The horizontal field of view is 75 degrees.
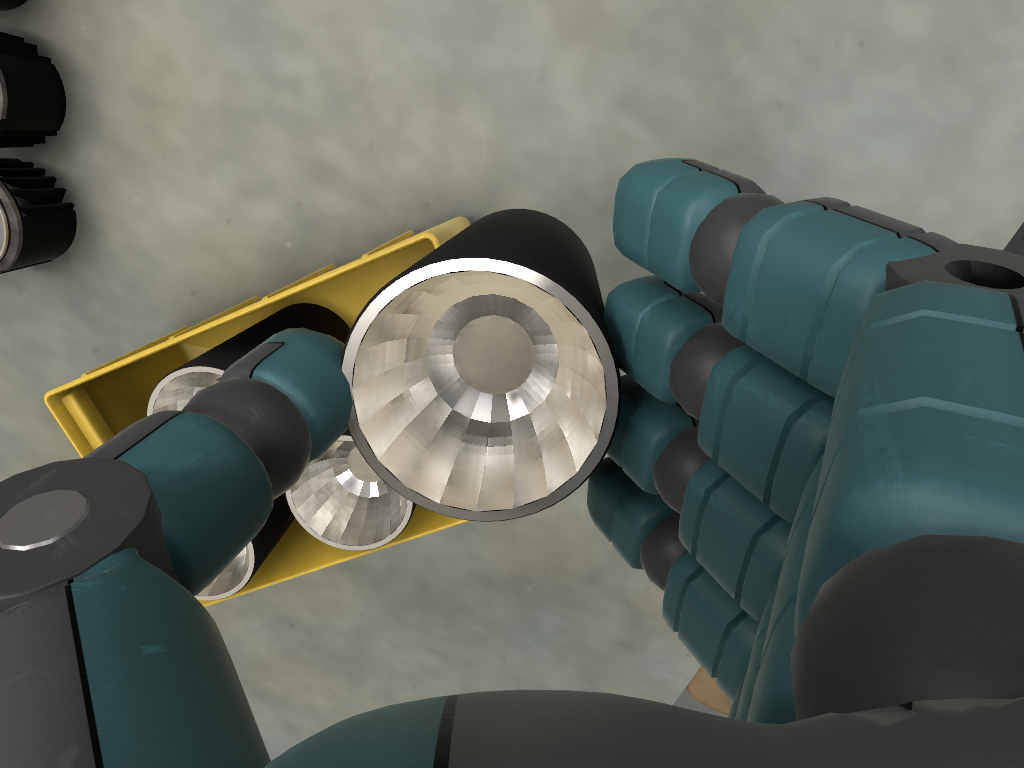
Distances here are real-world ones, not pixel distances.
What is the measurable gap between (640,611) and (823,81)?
0.389 m

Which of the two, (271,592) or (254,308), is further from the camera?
(271,592)

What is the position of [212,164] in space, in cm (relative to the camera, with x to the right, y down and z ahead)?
(-19.5, -14.3, 43.1)

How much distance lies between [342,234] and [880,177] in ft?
1.116

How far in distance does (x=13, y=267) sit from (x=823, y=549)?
50.5 centimetres

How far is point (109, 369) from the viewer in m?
0.347

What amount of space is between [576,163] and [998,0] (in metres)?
0.247

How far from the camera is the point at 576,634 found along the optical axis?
21.00 inches

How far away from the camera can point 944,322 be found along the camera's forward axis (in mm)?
77

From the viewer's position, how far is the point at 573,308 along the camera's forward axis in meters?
0.149

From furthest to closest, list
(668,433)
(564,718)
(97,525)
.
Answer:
(668,433), (97,525), (564,718)

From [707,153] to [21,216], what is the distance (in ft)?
1.376

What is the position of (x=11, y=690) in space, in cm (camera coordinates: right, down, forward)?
(-6.1, 3.7, 8.1)

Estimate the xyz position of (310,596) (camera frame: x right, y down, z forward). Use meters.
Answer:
(-0.164, 0.173, 0.540)

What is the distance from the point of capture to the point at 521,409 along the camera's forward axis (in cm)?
19.2

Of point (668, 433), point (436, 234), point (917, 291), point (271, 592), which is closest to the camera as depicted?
point (917, 291)

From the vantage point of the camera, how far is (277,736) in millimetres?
595

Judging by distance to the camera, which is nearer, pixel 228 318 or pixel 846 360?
pixel 846 360

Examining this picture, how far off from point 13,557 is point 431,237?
236 millimetres

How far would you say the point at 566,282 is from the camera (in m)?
0.152

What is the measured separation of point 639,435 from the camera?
16.3 cm

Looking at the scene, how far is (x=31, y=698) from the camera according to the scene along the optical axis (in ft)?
0.260

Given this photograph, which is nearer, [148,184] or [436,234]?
[436,234]
